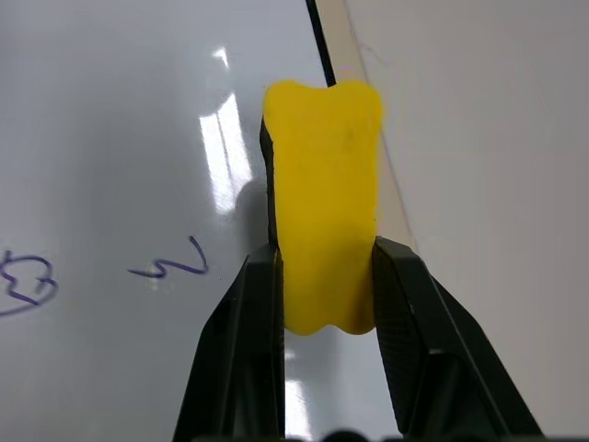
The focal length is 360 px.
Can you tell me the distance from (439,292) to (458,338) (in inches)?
0.41

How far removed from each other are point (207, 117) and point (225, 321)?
10.8 centimetres

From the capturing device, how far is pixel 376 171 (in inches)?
3.74

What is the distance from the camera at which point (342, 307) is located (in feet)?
0.30

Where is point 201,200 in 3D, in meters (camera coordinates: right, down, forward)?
(-0.036, -0.008, 0.146)

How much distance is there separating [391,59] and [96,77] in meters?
0.13

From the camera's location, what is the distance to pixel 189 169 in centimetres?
14.8

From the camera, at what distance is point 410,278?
2.95 inches

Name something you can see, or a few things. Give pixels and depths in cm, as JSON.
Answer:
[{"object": "eraser", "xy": [328, 203], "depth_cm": 9.3}]

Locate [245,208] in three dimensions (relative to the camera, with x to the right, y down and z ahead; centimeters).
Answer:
(-1.8, -0.5, 15.0)

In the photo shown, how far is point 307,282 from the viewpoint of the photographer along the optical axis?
0.09 metres

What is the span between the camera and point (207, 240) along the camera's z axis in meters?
0.14

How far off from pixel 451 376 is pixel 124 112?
0.14 meters

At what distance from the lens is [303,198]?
0.303 ft

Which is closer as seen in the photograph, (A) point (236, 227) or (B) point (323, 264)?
(B) point (323, 264)

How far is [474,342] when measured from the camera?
0.211ft

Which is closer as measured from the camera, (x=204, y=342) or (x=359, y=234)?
(x=204, y=342)

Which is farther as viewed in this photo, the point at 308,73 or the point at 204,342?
the point at 308,73
